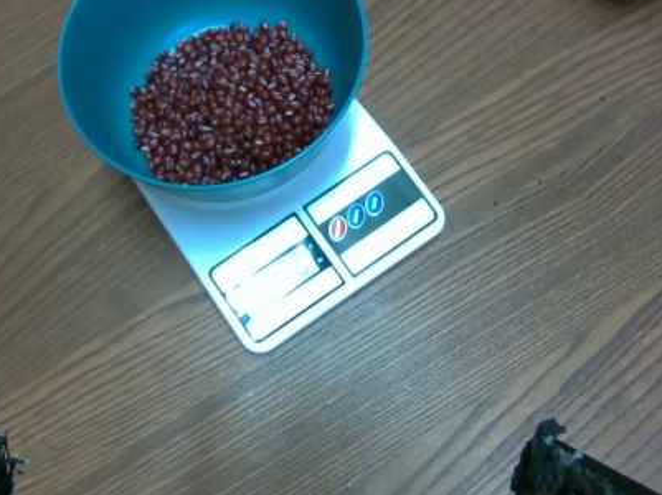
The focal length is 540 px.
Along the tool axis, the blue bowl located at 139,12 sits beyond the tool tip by 30.1 cm.
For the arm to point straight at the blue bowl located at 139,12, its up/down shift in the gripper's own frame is 7.1 cm up.
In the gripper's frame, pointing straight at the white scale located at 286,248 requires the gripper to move down.
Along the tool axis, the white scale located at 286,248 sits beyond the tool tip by 24.3 cm.
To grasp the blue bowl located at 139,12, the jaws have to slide left.
